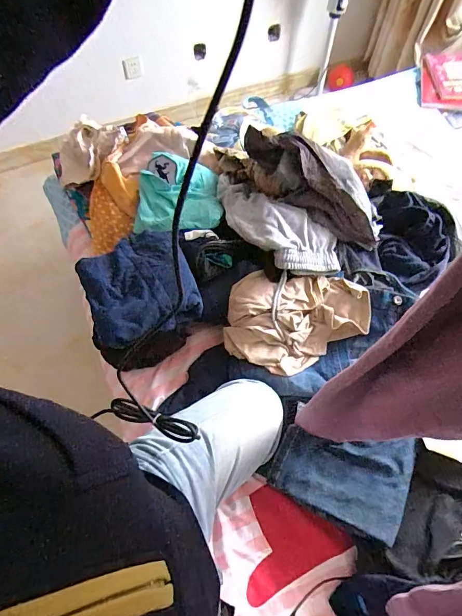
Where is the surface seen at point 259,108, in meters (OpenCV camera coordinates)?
(0.097, -0.690, 1.308)

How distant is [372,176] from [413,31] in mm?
1570

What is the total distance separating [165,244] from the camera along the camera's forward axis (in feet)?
2.672

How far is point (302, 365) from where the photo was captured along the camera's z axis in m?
0.808

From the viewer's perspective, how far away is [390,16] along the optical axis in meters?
2.090

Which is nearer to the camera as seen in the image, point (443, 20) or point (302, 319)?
point (302, 319)

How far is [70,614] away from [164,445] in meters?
0.428

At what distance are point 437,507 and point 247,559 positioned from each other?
1.177 feet

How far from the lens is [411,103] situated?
134.8 cm

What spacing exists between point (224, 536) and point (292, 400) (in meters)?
0.281

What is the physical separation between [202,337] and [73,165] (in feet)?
1.817

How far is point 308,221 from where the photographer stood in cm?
85.9

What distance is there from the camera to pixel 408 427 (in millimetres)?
428

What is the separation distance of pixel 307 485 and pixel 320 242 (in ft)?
1.671

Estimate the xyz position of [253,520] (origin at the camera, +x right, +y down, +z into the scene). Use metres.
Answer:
(0.043, 0.408, 0.729)

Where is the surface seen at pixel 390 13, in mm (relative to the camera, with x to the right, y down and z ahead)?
(878, -1621, 2089)

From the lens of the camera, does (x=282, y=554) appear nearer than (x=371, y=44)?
Yes

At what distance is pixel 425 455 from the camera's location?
28.17 inches

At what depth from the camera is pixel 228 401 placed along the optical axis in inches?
27.09

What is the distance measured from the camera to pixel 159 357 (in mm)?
860

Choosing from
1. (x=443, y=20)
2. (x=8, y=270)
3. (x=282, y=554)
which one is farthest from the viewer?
(x=443, y=20)

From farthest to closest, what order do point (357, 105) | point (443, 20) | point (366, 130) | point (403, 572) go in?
point (443, 20), point (357, 105), point (366, 130), point (403, 572)

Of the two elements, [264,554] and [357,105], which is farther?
[357,105]
